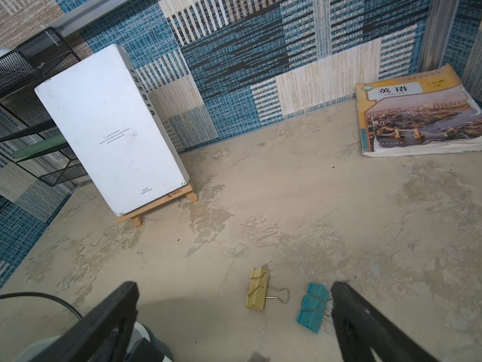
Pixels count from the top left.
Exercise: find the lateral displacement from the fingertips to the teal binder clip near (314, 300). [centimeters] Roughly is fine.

10 centimeters right, approximately.

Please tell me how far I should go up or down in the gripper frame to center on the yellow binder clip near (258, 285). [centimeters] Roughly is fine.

Move the gripper 18 centimeters down.

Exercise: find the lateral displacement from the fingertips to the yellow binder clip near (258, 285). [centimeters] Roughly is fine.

3 centimeters right, approximately.

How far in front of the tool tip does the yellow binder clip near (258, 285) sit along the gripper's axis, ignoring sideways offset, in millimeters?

141 millimeters from the fingertips.

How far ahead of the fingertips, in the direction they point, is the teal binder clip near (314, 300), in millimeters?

About 111 millimeters.

